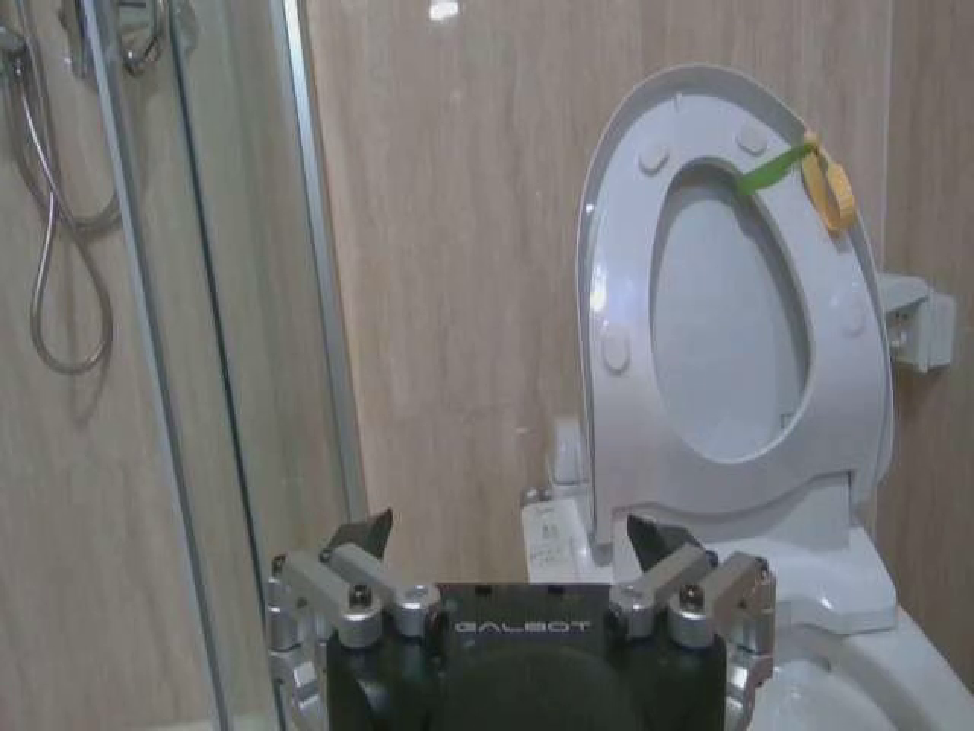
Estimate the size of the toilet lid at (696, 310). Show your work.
True size ≈ 37.2 cm
Edge pixels: (581, 319), (877, 298)
Size in the image = √((877 − 581)² + (319 − 298)²) = 297 px
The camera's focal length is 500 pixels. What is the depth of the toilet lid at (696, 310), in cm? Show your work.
Depth = focal length × true size ÷ size in the image = 500 × 37.2 ÷ 297 = 62.6 cm
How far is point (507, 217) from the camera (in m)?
0.950
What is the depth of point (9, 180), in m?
0.930
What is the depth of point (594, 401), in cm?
62.3
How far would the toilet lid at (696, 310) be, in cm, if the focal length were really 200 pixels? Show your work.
Depth = focal length × true size ÷ size in the image = 200 × 37.2 ÷ 297 = 25.1 cm
